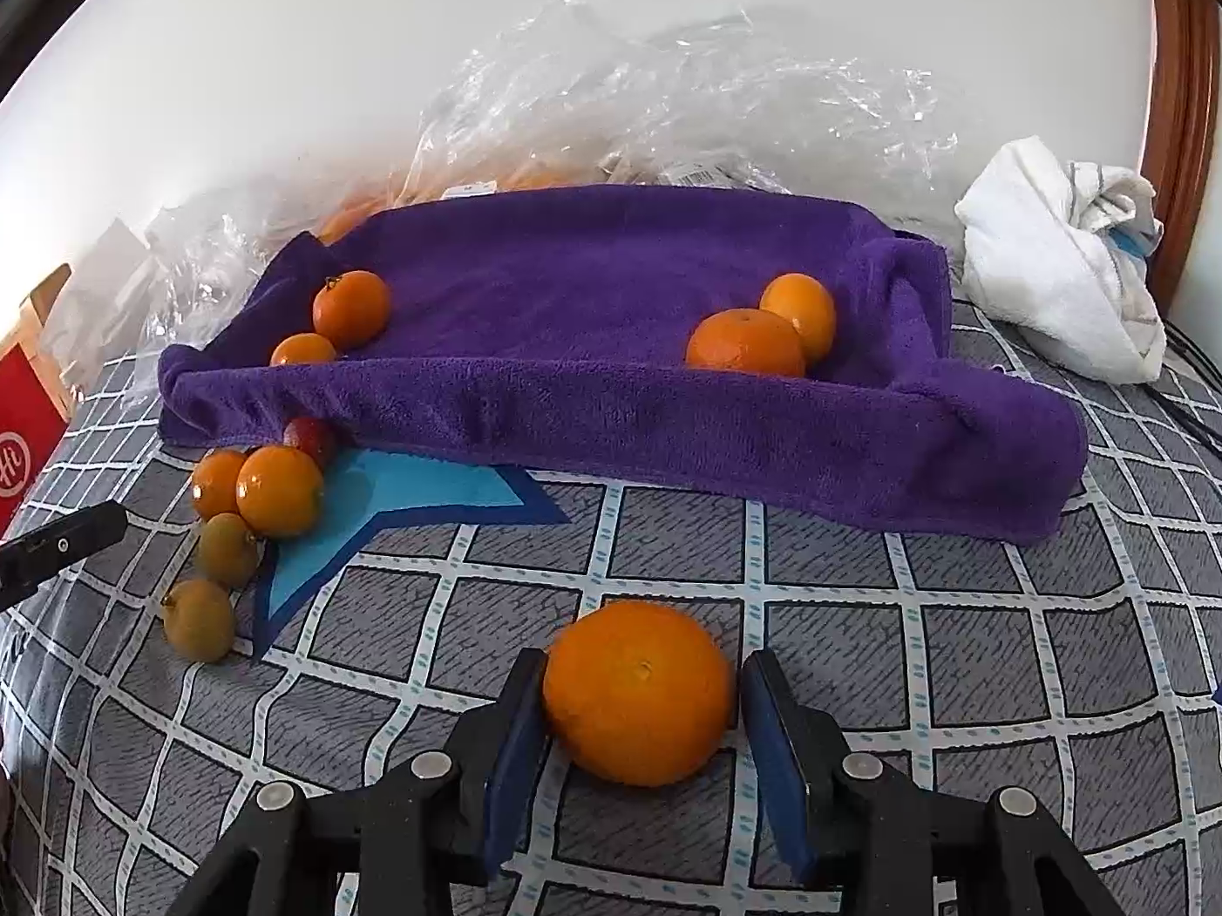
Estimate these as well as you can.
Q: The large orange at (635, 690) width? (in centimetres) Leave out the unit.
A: 3.8
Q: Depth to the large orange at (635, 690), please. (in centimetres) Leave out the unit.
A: 9.8
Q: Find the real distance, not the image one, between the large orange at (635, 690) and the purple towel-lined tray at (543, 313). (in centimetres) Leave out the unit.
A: 19.6
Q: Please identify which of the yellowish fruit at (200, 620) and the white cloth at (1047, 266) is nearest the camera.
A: yellowish fruit
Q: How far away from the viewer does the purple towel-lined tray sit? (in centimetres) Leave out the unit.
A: 23.5
